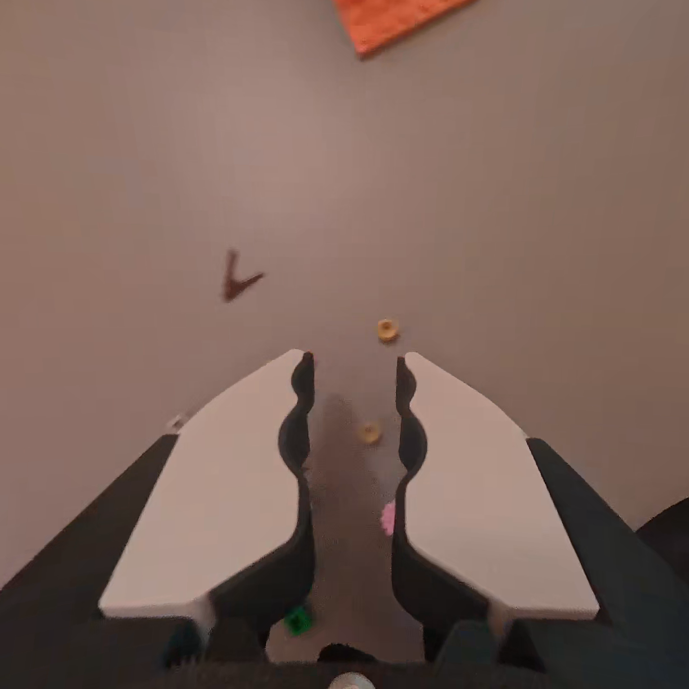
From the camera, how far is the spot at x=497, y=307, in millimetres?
167 mm.
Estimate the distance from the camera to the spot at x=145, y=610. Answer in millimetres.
59 mm.
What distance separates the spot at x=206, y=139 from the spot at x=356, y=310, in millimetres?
86 mm.
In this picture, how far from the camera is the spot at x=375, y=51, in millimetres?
178 mm.
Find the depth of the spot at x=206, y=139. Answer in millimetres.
181 mm.
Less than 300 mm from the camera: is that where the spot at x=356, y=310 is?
Yep.
